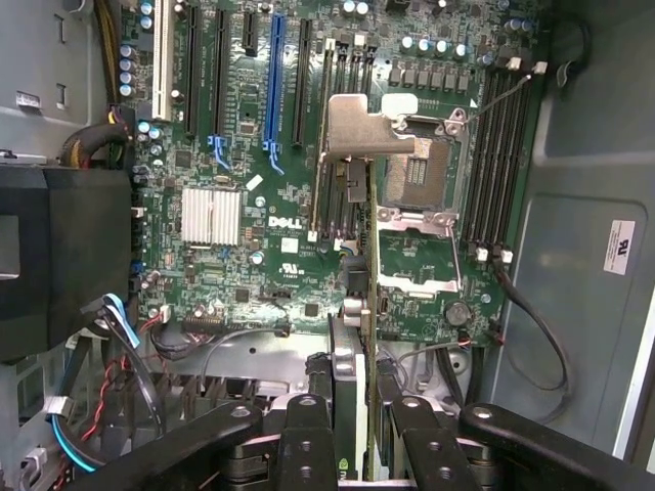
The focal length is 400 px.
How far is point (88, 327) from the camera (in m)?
0.26
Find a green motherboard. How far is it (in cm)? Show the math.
Pixel: (230, 87)
Edges: (137, 171), (474, 171)
Span in pixels = 474 - 137 = 337 px
Real span ≈ 26.3 cm
Depth = focal length × real span / span in pixels = 400 × 26.3 / 337 = 31.2 cm
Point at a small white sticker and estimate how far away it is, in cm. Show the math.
Pixel: (619, 244)
Edges: (614, 273), (623, 221)
Span in pixels = √((623 - 614)² + (273 - 221)²) = 53 px
Real span ≈ 3.0 cm
Depth = focal length × real span / span in pixels = 400 × 3.0 / 53 = 22.6 cm
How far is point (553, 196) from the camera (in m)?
0.29
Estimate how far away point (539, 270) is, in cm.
30.0
